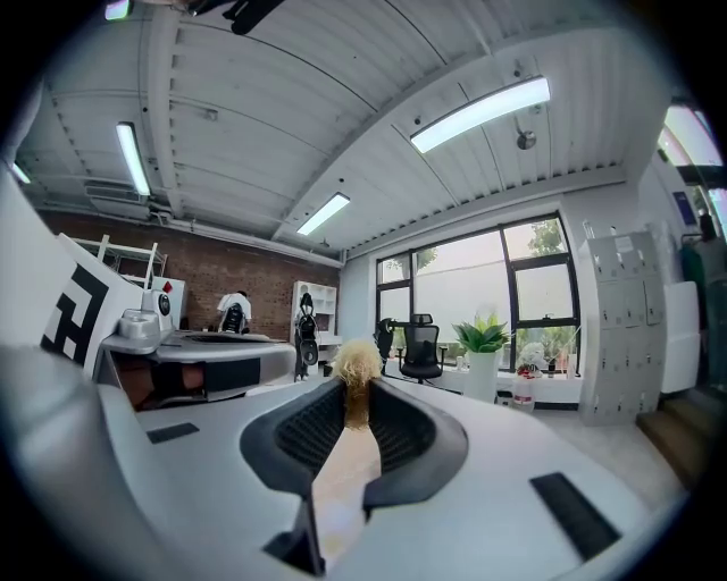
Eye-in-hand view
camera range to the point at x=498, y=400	143 cm.
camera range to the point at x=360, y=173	183 cm.
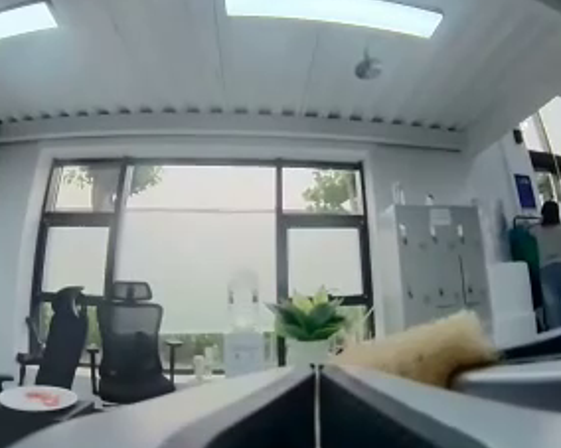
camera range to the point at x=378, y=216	283 cm.
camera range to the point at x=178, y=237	296 cm.
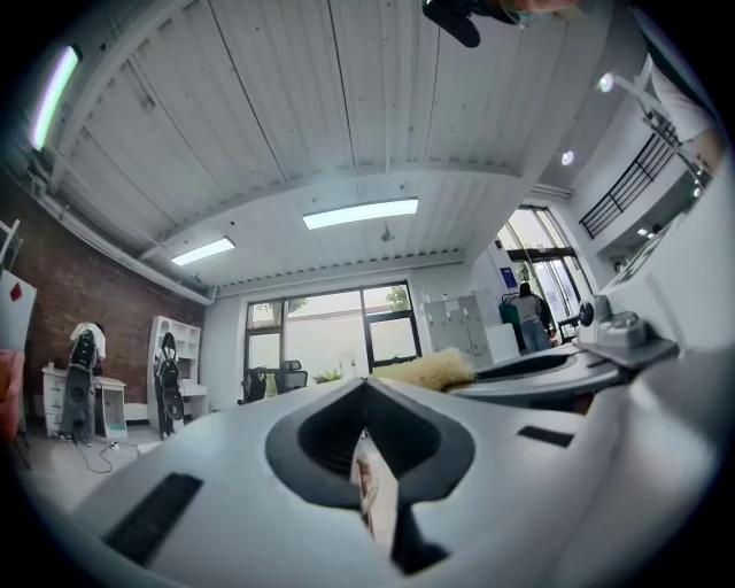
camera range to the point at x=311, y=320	332 cm.
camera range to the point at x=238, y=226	190 cm.
